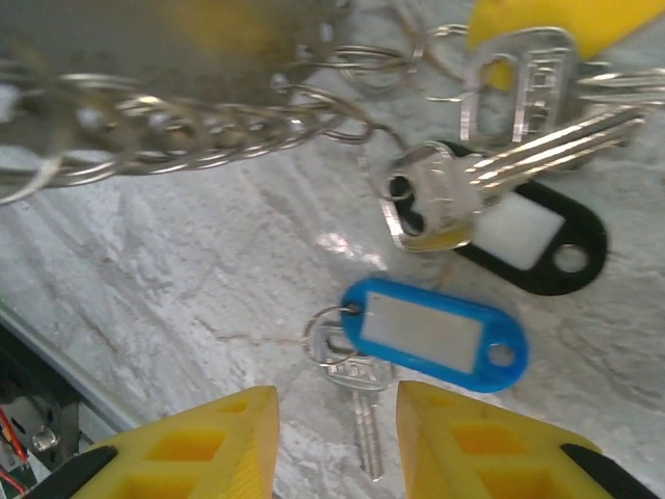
To decrease the gap between the silver key seen at x=361, y=376 and the blue tag seen at x=468, y=343 by moving only the silver key seen at x=361, y=376, do I sweep it left or right in the image?

right

Using pixel coordinates with the origin at the top-left corner, does the blue tag seen at x=468, y=343 have a smaller x value than the silver key seen at x=361, y=376?

no

